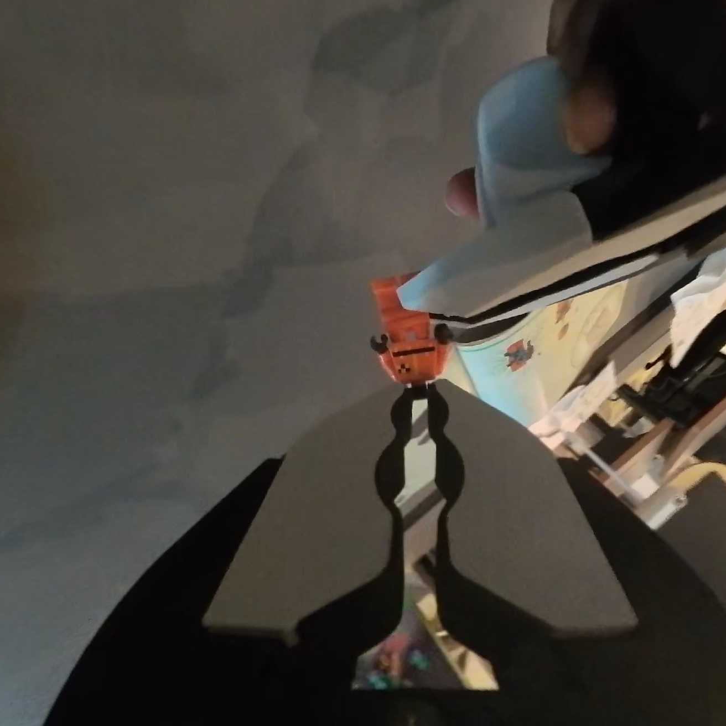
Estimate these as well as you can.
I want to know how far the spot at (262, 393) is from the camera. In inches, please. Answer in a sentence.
The range from the camera to the spot at (262, 393) is 9.9 inches.
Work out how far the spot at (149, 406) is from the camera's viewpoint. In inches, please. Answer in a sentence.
The spot at (149, 406) appears at a camera distance of 8.6 inches.
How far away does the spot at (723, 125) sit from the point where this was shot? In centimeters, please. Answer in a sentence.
Measured from the camera, the spot at (723, 125) is 9.2 centimeters away.
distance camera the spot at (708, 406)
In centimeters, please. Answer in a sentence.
In this image, the depth of the spot at (708, 406) is roughly 156.0 centimeters.
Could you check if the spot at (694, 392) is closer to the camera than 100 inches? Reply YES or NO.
YES
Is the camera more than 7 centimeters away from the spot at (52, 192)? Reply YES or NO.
YES
